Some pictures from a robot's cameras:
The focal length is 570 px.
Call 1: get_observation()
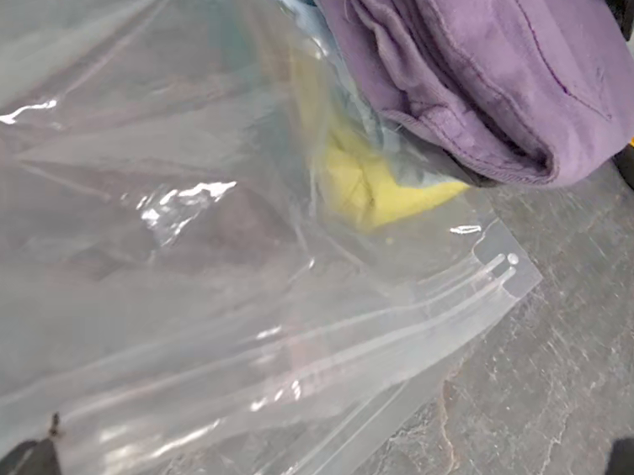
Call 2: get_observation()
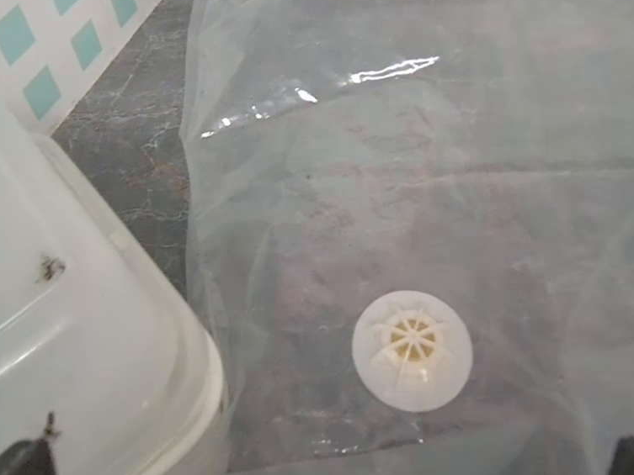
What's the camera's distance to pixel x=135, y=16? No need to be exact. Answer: 51 centimetres.
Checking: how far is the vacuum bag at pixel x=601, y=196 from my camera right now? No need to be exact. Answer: 31 centimetres.
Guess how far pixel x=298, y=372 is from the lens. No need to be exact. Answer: 27 centimetres.
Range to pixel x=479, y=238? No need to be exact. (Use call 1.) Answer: 45 centimetres.
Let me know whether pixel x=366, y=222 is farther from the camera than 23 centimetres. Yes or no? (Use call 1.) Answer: Yes.
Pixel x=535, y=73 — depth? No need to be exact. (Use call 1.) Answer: 29 centimetres.
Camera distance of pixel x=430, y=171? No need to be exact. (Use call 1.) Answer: 34 centimetres.
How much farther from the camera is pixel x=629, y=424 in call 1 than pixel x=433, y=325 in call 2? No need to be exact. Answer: 17 centimetres.
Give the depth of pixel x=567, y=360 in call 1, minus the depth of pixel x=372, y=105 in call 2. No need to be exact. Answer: 8 centimetres.
